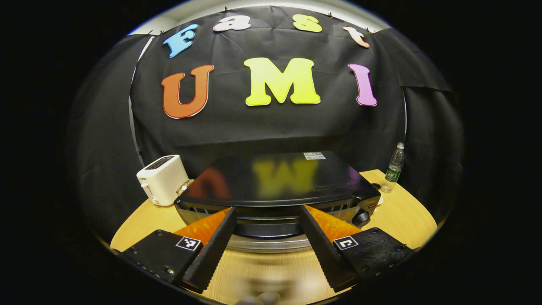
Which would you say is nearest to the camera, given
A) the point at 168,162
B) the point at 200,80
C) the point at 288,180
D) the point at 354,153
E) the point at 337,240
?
the point at 337,240

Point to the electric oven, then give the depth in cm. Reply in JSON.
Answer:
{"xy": [277, 186], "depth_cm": 19.4}

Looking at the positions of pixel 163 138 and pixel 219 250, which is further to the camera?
pixel 163 138

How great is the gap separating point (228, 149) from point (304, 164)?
1.279 feet

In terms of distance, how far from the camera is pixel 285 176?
0.220 m

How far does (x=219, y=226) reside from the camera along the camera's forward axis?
0.098 meters

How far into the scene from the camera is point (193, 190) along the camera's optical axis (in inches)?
7.36

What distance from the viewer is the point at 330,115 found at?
54.2 cm

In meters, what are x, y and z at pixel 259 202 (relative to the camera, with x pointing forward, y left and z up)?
(0.161, 0.012, -0.067)

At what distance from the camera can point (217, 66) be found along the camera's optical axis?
0.458m

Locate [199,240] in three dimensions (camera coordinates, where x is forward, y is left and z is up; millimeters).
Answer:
(68, 50, -68)

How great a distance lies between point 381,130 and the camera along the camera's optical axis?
0.562 m

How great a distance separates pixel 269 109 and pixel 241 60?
0.305 meters

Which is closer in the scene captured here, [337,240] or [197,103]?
[337,240]

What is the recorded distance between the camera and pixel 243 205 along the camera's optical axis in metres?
0.156

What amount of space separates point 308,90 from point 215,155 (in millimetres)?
525

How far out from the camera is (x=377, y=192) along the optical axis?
14.8 cm

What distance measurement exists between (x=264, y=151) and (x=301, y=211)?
44.1 centimetres

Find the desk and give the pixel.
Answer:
(398, 212)
